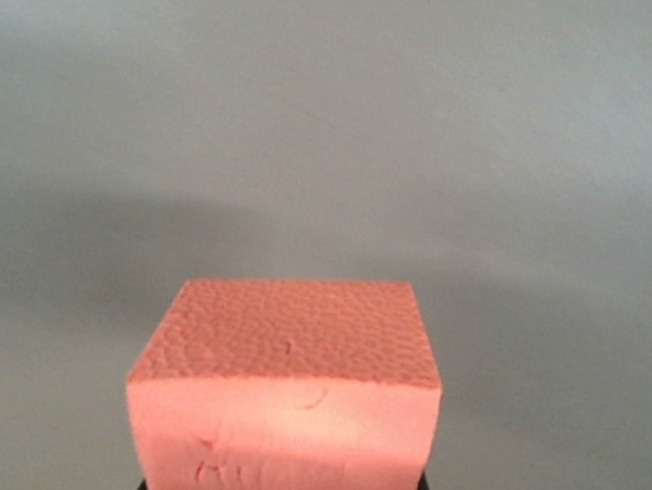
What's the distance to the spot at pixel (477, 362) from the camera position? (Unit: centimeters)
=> 32.5 cm.
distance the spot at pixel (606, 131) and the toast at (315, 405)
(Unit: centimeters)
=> Not in the image.
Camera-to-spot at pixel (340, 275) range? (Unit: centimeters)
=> 31.6 cm.
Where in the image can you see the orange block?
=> (286, 393)
